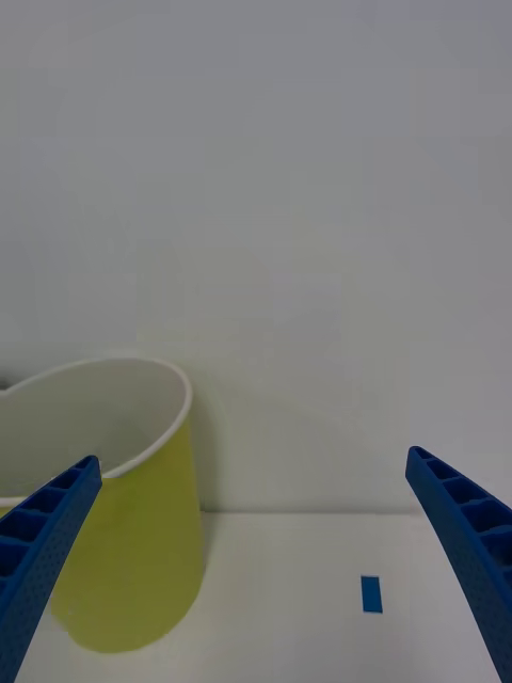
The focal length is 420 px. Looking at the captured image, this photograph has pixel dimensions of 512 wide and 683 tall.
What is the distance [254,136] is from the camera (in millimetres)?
348

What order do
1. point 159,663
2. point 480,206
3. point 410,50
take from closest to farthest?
point 410,50, point 480,206, point 159,663

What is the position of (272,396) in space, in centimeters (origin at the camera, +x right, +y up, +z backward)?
(2.3, -5.6, -46.0)

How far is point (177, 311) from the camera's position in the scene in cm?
42.5

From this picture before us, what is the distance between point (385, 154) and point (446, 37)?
0.279ft

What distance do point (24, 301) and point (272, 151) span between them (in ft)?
0.986

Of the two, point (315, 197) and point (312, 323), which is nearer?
point (315, 197)

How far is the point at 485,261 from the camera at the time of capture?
1.208ft

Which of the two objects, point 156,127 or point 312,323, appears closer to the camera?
point 156,127

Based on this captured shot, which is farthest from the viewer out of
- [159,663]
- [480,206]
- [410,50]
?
[159,663]

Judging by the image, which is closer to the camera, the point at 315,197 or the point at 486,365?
the point at 315,197

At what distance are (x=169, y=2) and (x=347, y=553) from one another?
0.549 m

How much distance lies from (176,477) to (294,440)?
17.3cm

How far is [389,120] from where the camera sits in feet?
1.085

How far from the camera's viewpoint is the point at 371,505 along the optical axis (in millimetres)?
520

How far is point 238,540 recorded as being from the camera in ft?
1.651

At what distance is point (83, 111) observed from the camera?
355 millimetres

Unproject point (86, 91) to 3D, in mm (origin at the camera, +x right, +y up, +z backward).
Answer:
(-138, 213, -348)

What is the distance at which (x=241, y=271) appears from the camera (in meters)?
0.398

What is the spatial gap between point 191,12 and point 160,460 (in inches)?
13.54

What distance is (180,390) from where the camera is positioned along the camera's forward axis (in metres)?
0.404

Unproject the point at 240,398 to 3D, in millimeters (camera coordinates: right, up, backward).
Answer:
(-12, -59, -465)

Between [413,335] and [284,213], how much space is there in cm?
17.1
